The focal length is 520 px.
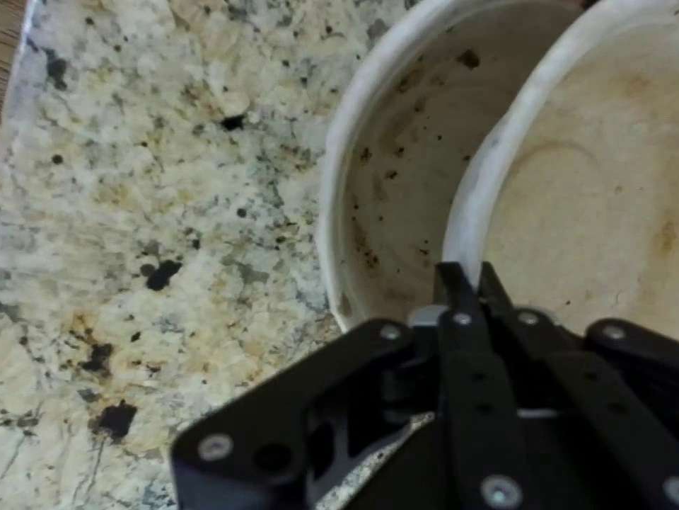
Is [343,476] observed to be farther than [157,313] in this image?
No

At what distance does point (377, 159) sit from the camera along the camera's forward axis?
0.843 feet

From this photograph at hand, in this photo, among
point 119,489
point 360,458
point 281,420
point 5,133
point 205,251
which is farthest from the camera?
point 119,489

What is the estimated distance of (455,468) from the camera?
0.072 metres

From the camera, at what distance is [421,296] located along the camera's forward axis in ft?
0.937

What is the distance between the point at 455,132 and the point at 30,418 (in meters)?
0.245

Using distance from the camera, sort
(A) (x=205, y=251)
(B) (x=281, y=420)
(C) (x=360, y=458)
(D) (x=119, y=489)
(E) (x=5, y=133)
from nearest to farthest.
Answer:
(B) (x=281, y=420) < (C) (x=360, y=458) < (E) (x=5, y=133) < (A) (x=205, y=251) < (D) (x=119, y=489)

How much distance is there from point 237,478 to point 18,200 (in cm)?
18.5

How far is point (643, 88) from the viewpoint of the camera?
0.708 feet

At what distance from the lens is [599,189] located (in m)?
0.245

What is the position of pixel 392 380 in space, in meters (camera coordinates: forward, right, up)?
(0.119, 0.012, -0.029)

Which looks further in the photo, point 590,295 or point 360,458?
point 590,295

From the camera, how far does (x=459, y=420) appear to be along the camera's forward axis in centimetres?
8.4

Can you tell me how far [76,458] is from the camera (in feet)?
0.859

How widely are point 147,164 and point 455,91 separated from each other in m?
0.150

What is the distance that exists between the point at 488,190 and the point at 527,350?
0.195 ft

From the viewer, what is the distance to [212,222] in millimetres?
245

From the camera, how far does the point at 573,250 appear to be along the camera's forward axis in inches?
9.85

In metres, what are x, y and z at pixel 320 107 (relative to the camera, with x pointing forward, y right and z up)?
(0.243, -0.009, 0.069)

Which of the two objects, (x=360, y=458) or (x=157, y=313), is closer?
(x=360, y=458)

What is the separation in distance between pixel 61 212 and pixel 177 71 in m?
0.075

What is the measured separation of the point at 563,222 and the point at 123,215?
202 mm

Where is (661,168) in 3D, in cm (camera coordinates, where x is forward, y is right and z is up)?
(23.8, 15.4, 4.1)
